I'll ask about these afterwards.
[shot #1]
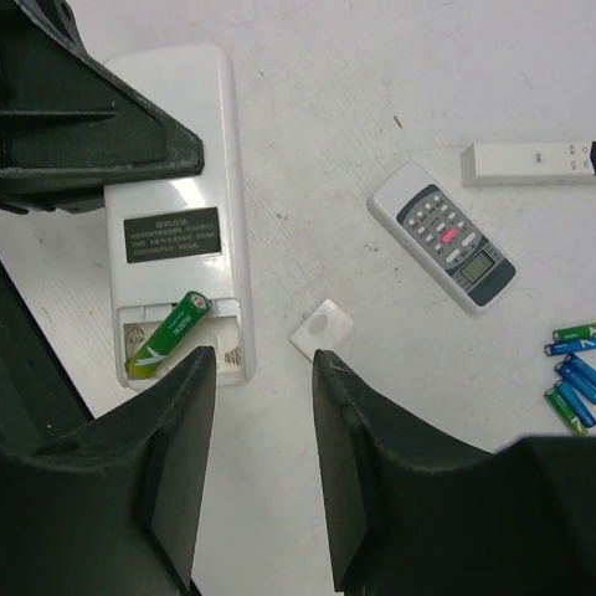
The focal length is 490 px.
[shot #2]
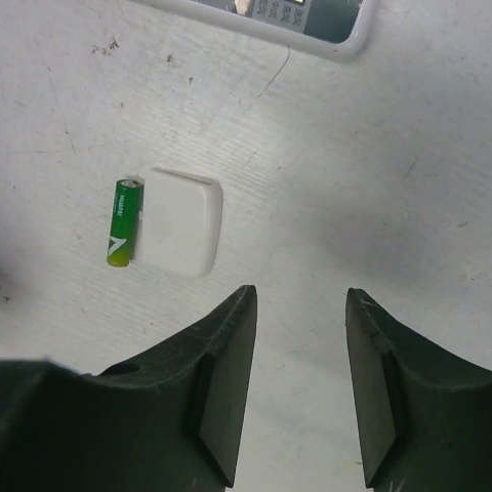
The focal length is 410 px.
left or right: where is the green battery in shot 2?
Left.
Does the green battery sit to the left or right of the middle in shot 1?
Left.
